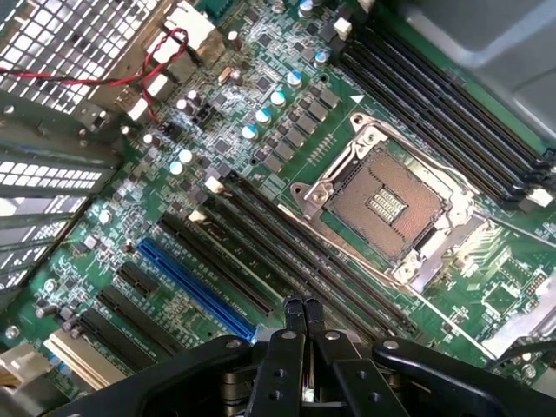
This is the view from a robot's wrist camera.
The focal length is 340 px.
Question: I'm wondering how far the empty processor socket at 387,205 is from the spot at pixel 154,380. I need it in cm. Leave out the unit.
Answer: 16.4

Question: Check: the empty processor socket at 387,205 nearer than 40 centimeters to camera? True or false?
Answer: True

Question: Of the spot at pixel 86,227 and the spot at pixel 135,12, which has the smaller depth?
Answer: spot at pixel 135,12

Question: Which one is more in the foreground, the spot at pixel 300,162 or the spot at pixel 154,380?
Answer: spot at pixel 154,380

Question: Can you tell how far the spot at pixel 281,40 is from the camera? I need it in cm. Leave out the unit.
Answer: 20.7

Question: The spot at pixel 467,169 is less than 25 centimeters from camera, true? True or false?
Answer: True

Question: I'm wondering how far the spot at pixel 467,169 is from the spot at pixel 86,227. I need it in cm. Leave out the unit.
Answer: 23.9

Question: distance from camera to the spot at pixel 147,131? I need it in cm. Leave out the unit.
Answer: 21.3

